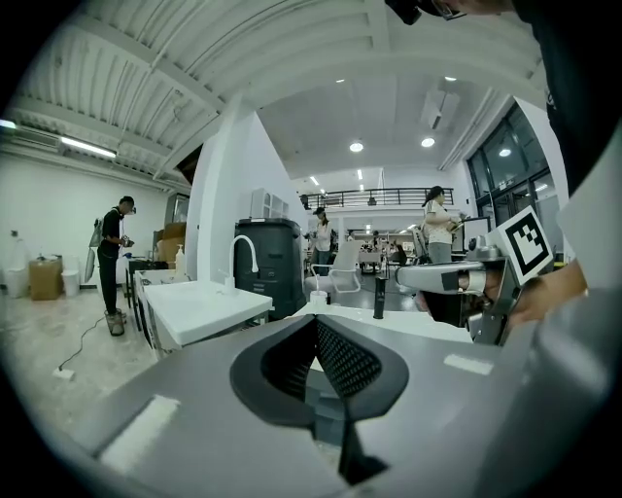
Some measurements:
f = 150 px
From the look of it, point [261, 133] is 8.3 feet from the camera.
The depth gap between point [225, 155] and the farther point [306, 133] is 12.6 feet.
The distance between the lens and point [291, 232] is 4.1 feet.
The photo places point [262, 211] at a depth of 8.1 feet.
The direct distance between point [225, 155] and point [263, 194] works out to 4.8 feet.
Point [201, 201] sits 5.0 feet from the camera.
